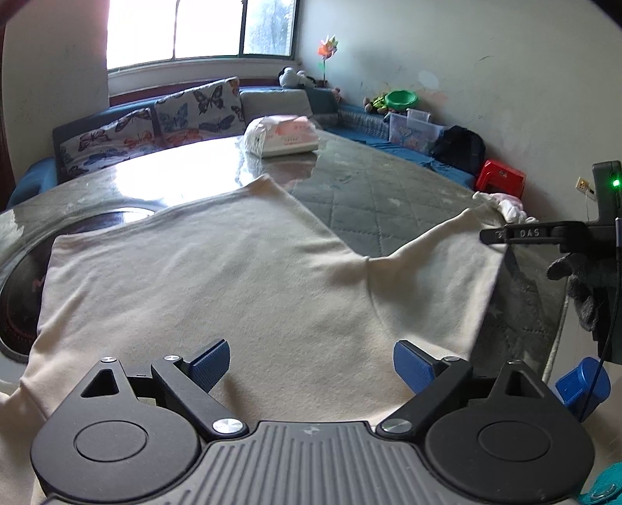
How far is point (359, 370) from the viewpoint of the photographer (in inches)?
6.43

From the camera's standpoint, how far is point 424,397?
7.3cm

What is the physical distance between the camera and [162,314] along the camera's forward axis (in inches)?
7.22

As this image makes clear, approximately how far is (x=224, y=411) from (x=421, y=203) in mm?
385

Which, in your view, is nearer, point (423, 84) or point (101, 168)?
point (101, 168)

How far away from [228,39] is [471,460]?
327.4 centimetres

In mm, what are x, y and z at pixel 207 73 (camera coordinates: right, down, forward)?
(-989, -1866, 2079)

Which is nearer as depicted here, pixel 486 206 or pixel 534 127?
pixel 486 206

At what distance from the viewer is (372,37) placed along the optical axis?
1.904 metres

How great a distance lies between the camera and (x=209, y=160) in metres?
0.454

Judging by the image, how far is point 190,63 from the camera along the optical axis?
1.915 m

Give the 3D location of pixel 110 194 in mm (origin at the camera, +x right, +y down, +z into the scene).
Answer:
(-306, -120, 344)

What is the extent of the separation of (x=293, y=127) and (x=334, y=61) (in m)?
2.612

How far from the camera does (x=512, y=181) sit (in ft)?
4.686

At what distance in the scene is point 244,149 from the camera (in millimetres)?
517

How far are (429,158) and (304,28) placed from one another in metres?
2.193

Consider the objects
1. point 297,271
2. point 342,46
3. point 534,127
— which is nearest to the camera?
point 297,271

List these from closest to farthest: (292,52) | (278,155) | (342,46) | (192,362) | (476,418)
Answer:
(476,418) → (192,362) → (278,155) → (342,46) → (292,52)

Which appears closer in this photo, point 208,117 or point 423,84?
point 208,117

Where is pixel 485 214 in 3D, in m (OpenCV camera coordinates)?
(0.270, -0.093, 0.390)

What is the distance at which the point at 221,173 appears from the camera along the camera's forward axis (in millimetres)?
409

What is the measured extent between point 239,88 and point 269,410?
2357 millimetres

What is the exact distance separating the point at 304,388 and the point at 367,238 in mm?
180
